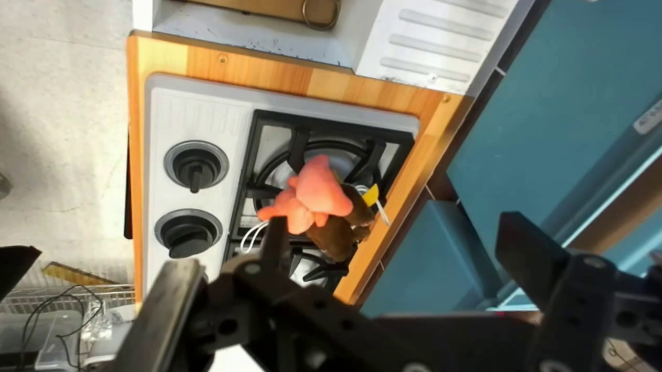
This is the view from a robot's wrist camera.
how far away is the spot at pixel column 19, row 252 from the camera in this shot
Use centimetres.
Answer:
Looks like 73.4 cm.
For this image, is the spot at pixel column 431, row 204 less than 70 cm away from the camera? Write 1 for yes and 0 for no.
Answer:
1
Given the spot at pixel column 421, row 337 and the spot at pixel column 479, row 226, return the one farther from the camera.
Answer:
The spot at pixel column 479, row 226 is further away.
